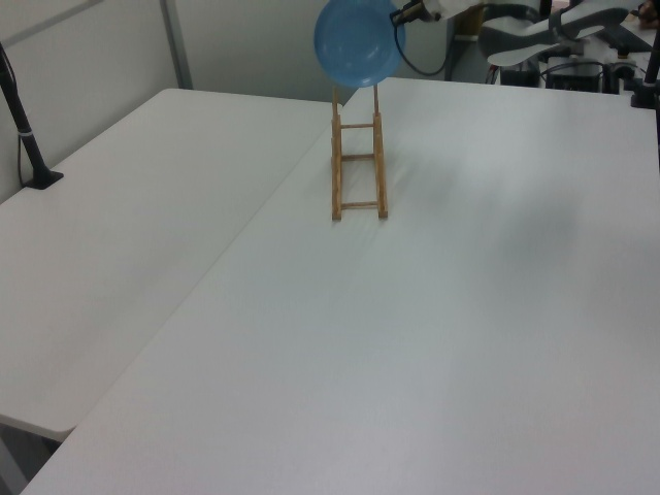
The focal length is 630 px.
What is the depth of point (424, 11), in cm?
119.2
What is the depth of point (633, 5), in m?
0.960
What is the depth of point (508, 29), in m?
1.078
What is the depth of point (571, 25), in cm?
100.1
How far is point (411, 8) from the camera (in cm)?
121.8
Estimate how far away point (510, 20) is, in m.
1.077
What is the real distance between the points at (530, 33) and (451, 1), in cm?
15.3
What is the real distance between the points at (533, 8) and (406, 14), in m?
0.258
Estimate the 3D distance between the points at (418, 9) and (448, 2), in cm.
9.9
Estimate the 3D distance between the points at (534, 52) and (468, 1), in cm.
14.4
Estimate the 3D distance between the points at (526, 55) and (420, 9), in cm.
23.1
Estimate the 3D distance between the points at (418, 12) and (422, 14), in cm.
1.0
